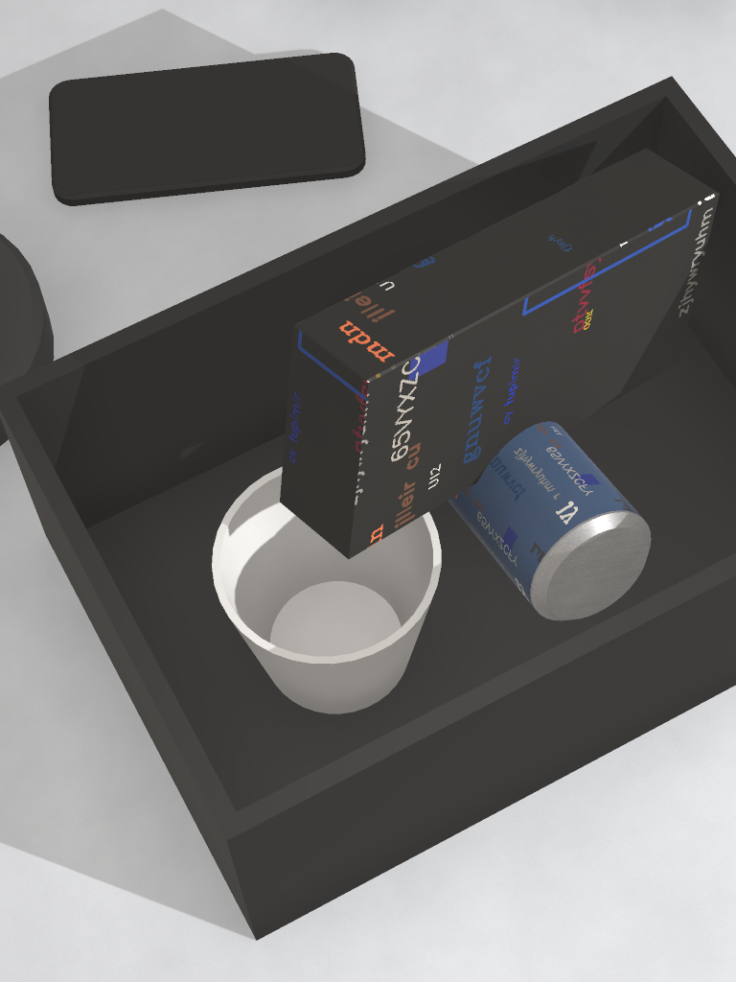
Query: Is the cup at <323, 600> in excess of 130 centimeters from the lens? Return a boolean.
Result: False
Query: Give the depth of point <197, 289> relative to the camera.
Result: About 92.7 centimeters from the camera.
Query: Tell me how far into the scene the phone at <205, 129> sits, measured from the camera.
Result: The phone at <205, 129> sits about 96.0 centimeters away.
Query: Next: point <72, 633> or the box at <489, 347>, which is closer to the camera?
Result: The box at <489, 347> is nearer.
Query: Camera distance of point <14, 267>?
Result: It's 89.4 centimeters away.
